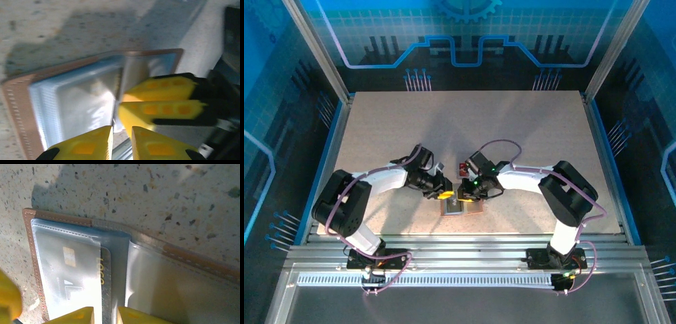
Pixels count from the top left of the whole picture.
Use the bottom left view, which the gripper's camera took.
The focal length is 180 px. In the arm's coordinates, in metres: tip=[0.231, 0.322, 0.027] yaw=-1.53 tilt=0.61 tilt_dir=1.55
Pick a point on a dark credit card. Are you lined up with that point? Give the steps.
Dark credit card: pixel (106, 270)
Where the gripper would land, going straight down: (109, 310)
Gap right in the picture ≈ -0.001 m
Gap up in the picture ≈ 0.024 m
Picture right, in the arm's axes = (cos(yaw), sin(yaw)) = (cos(-1.53), sin(-1.53)) = (0.041, -0.999)
Picture up, in the arm's axes = (-sin(yaw), cos(yaw)) = (0.999, 0.041)
Move = gap right × picture right + gap up × picture up = -0.001 × (0.041, -0.999) + 0.024 × (0.999, 0.041) = (0.024, 0.002) m
Target = tip + move = (0.231, 0.322) + (0.024, 0.002) = (0.255, 0.324) m
Distance to move = √(0.024² + 0.002²) = 0.024 m
Lined up (within 0.02 m)? 0.024 ≥ 0.02, so no
